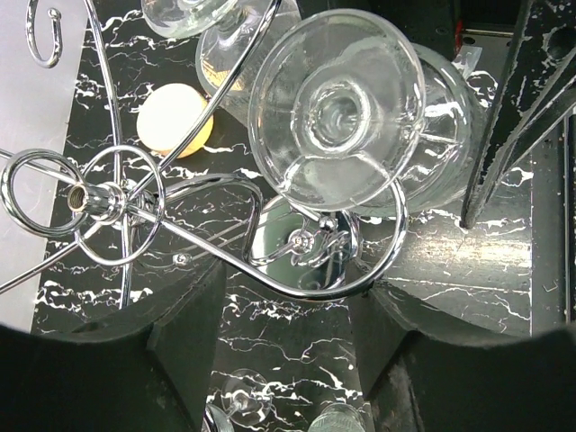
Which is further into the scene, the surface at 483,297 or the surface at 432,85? The surface at 483,297
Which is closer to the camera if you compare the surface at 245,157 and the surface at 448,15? The surface at 448,15
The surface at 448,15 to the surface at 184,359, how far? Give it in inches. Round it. Approximately 7 inches
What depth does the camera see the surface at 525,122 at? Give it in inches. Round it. Approximately 5 inches
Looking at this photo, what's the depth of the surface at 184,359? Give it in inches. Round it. Approximately 4 inches
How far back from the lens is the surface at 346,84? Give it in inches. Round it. Approximately 4 inches
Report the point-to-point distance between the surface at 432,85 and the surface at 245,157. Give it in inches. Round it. Approximately 16 inches
